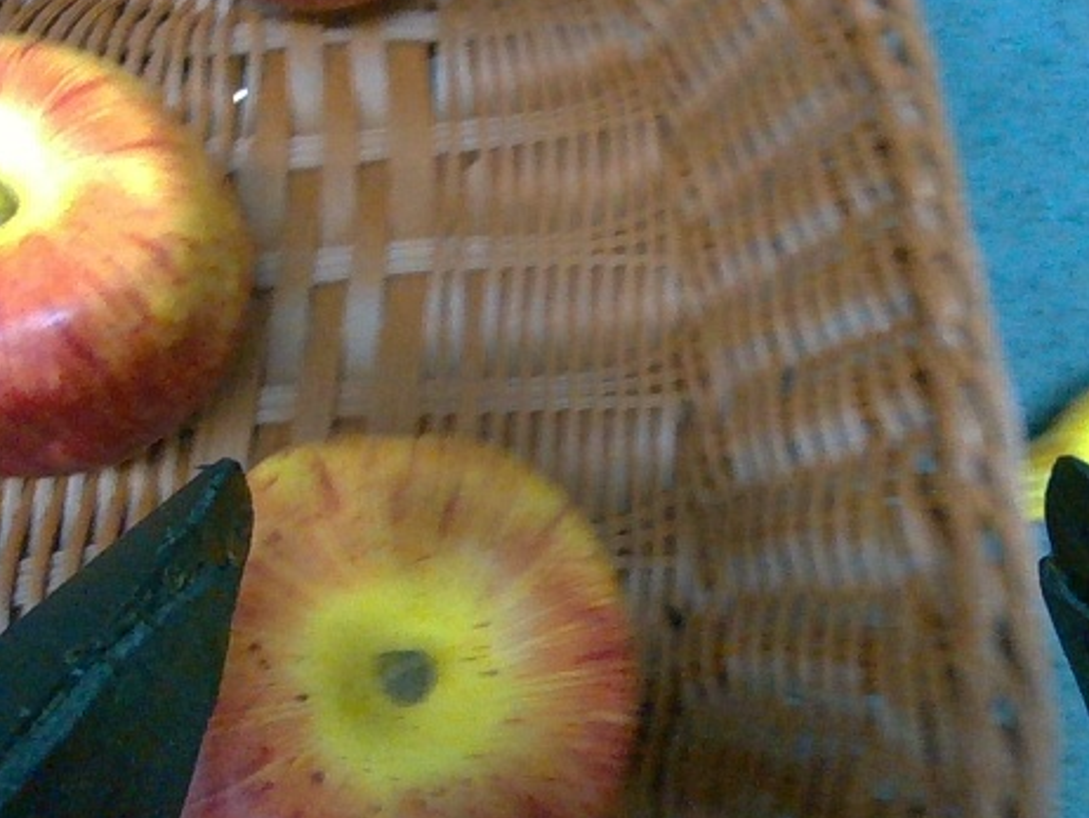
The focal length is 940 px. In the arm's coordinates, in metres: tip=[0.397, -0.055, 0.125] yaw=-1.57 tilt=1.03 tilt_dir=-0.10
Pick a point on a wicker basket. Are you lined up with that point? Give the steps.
Wicker basket: pixel (604, 206)
Where the gripper would land if it went straight down: (568, 546)
Error right in the picture ≈ 0.019 m
Error up in the picture ≈ 0.092 m
Picture right, in the arm's axes = (cos(yaw), sin(yaw)) = (cos(-1.57), sin(-1.57)) = (0.001, -1.000)
Picture up, in the arm's axes = (-sin(yaw), cos(yaw)) = (1.000, 0.001)
Move = error right × picture right + error up × picture up = 0.019 × (0.001, -1.000) + 0.092 × (1.000, 0.001) = (0.092, -0.019) m
Target = tip + move = (0.397, -0.055) + (0.092, -0.019) = (0.489, -0.074) m
Length of the move = √(0.092² + (-0.019)²) = 0.094 m
Lined up (within 0.02 m)? 0.094 ≥ 0.02, so no
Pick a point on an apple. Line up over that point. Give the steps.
Apple: pixel (22, 246)
Where the gripper would land if it went straight down: (568, 546)
Error right in the picture ≈ -0.080 m
Error up in the picture ≈ 0.037 m
Picture right, in the arm's axes = (cos(yaw), sin(yaw)) = (cos(-1.57), sin(-1.57)) = (0.001, -1.000)
Picture up, in the arm's axes = (-sin(yaw), cos(yaw)) = (1.000, 0.001)
Move = error right × picture right + error up × picture up = -0.080 × (0.001, -1.000) + 0.037 × (1.000, 0.001) = (0.037, 0.080) m
Target = tip + move = (0.397, -0.055) + (0.037, 0.080) = (0.434, 0.025) m
Length of the move = √(0.037² + 0.080²) = 0.088 m
Lined up before moving (within 0.02 m)? 0.088 ≥ 0.02, so no
